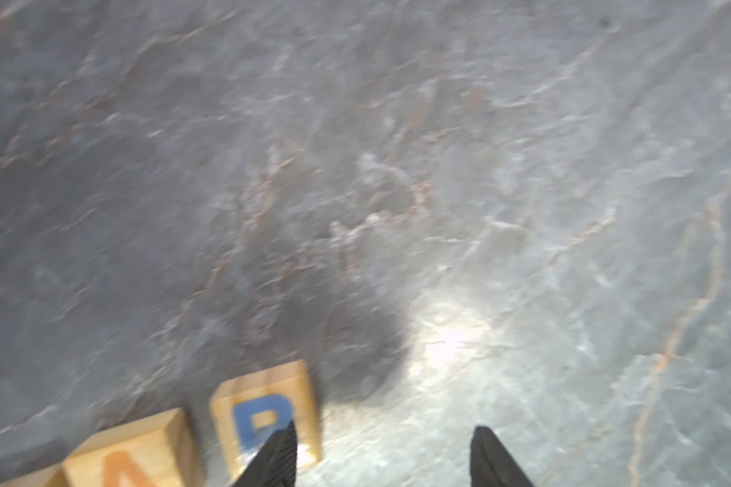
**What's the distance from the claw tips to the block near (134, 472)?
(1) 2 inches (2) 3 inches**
2

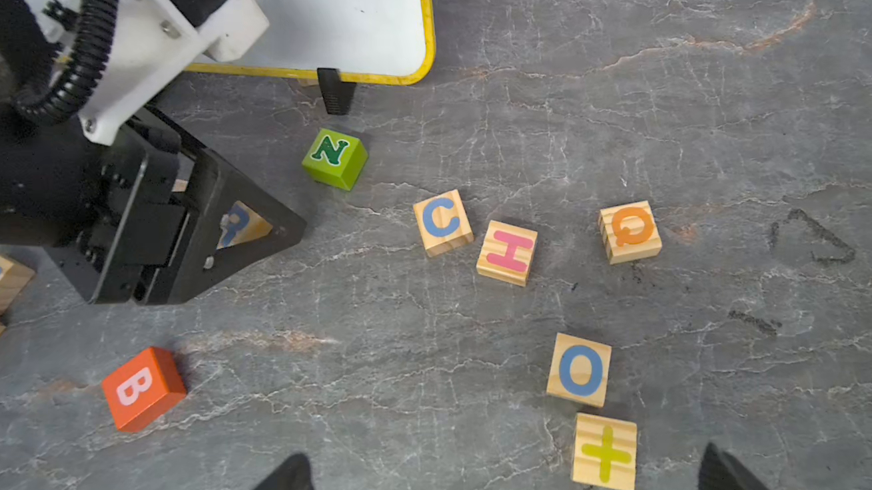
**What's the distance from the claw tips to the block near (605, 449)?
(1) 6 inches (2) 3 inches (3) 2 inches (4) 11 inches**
1

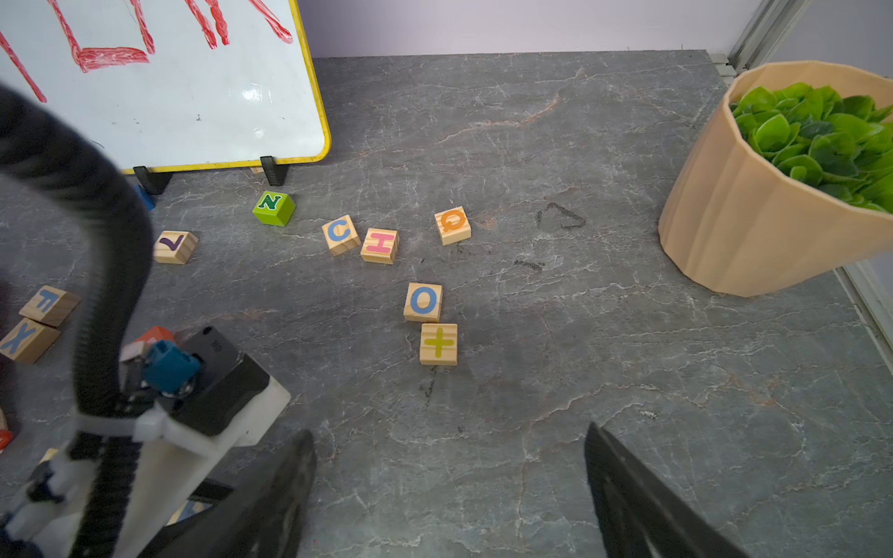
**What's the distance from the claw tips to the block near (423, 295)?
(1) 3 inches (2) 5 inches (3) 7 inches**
3

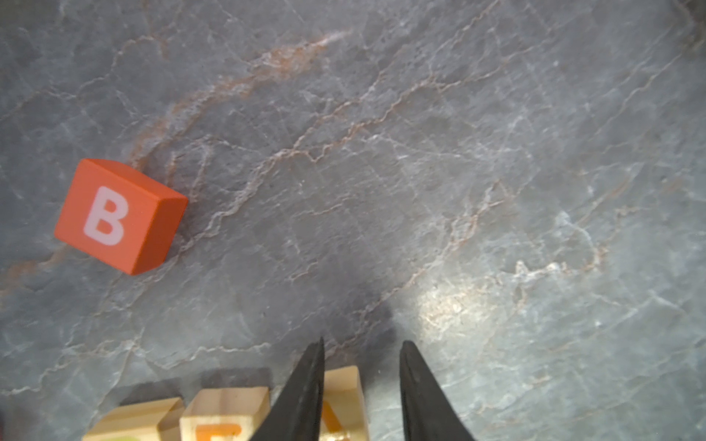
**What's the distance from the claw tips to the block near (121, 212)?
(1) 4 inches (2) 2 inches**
1

